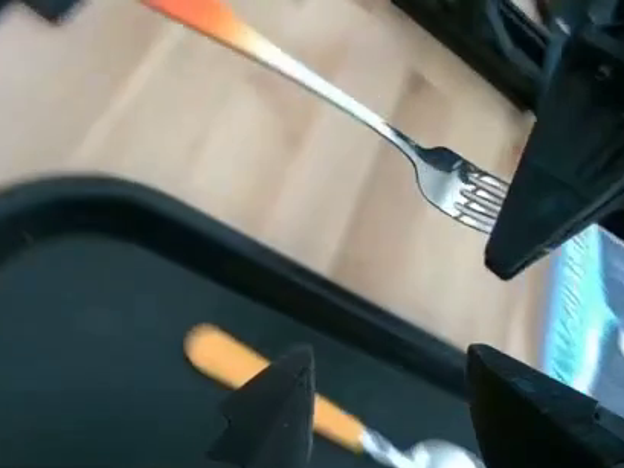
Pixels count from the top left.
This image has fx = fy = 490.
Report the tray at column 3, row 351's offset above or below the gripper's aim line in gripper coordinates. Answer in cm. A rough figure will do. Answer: 4 down
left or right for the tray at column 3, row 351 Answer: left
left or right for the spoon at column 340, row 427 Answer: left
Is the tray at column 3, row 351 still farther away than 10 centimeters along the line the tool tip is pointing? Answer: Nope
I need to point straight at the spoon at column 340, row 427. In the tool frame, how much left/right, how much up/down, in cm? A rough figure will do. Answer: 2 to the left, 10 down
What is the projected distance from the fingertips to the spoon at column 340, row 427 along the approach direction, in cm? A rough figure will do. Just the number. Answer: 11
